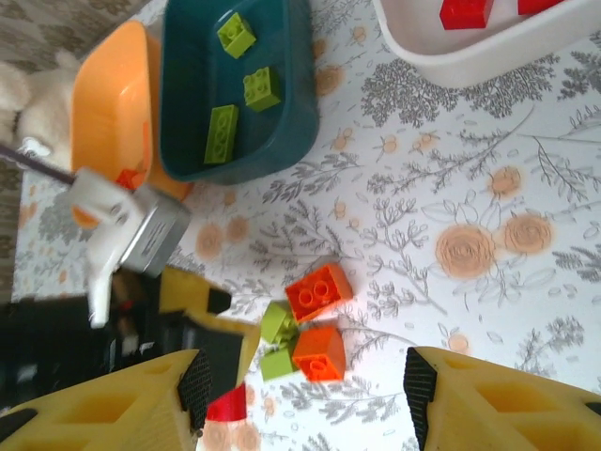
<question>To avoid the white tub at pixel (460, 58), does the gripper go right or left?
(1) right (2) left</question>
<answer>2</answer>
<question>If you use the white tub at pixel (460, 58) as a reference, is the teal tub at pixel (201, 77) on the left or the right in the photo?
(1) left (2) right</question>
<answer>1</answer>
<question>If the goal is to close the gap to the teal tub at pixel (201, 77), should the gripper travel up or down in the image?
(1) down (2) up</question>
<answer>2</answer>
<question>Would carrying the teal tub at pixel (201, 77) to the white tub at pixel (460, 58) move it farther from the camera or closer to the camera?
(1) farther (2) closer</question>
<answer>2</answer>
